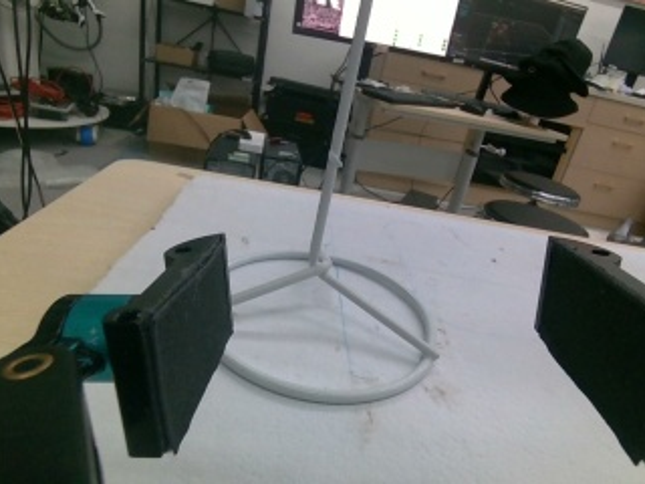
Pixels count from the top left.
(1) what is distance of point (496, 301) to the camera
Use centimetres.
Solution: 31.2 cm
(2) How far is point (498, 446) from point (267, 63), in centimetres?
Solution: 325.4 cm
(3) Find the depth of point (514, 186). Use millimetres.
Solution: 1746 mm
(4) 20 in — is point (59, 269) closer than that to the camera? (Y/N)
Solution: Y
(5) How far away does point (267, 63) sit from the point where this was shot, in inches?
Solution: 122.5 in
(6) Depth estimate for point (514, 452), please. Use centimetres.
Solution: 18.6 cm
